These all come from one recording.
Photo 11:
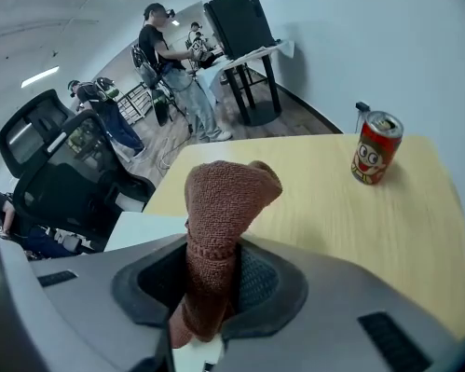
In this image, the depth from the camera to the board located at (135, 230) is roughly 19.3 centimetres.
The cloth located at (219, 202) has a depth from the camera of 7.9 centimetres.
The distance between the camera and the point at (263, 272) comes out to 7.3 centimetres.
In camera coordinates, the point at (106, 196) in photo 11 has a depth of 47.7 centimetres.
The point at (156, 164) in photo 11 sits 184.7 centimetres from the camera.
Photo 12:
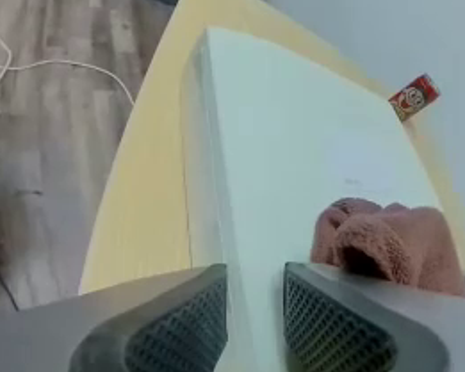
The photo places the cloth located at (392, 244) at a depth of 8.3 centimetres.
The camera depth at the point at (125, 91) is 103.9 centimetres.
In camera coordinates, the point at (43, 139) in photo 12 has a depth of 81.9 centimetres.
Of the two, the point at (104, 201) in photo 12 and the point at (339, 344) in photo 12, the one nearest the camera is the point at (339, 344) in photo 12.
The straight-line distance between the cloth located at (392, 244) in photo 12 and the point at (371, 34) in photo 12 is 124.8 centimetres.
